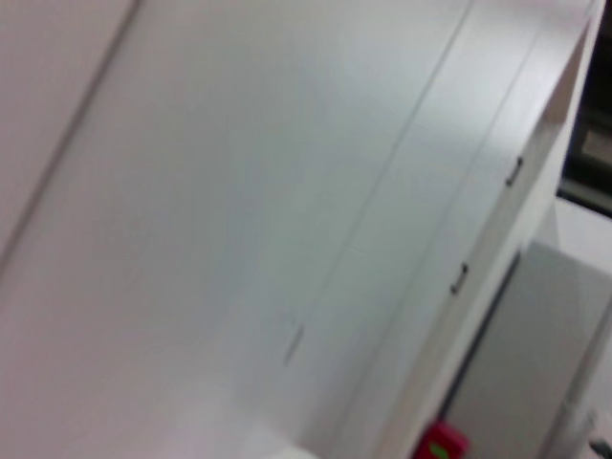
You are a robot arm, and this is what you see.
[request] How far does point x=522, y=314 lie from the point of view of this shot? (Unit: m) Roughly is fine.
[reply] ~2.0m
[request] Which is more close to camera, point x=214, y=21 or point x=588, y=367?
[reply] point x=214, y=21
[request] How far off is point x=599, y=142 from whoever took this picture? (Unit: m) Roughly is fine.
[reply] ~2.3m
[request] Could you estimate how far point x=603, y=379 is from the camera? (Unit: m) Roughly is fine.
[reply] ~1.9m
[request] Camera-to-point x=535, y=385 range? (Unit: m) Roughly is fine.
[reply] ~2.0m
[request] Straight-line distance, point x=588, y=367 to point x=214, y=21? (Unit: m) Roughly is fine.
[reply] ~2.0m
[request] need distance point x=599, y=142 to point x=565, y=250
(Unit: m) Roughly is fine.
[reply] ~0.6m
